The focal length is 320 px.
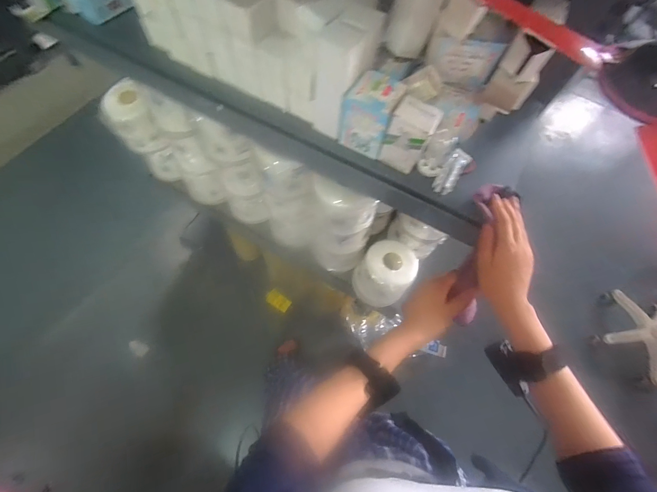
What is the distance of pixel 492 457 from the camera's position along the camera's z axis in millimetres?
556

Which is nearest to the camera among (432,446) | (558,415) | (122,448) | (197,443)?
(558,415)

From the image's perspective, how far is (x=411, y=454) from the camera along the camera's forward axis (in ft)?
1.444

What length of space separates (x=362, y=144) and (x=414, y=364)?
1.519 feet

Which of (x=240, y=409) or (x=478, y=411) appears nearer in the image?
(x=478, y=411)

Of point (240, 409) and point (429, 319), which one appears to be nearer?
point (429, 319)

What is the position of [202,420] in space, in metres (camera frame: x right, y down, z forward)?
(-0.566, 0.785, 1.436)

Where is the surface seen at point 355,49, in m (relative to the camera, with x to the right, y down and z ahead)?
(0.032, -0.228, 0.370)

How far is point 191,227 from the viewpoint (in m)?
1.371

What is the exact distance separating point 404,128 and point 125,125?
29.99 inches

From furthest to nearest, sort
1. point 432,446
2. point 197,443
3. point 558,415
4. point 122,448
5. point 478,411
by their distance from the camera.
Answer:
point 197,443 → point 122,448 → point 478,411 → point 432,446 → point 558,415

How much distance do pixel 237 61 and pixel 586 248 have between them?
5.569ft

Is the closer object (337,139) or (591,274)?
(337,139)

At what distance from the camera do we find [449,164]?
0.434m

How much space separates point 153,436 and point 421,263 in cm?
129.7

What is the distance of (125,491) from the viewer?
1.164m

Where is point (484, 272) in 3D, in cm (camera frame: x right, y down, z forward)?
(20.9, 3.5, 42.8)

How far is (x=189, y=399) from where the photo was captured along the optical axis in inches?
57.41

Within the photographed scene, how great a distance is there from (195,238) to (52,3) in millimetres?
972

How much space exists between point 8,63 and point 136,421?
191.0cm

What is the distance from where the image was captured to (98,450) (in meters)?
1.187

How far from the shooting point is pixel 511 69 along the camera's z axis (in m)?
0.402

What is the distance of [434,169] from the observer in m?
0.453
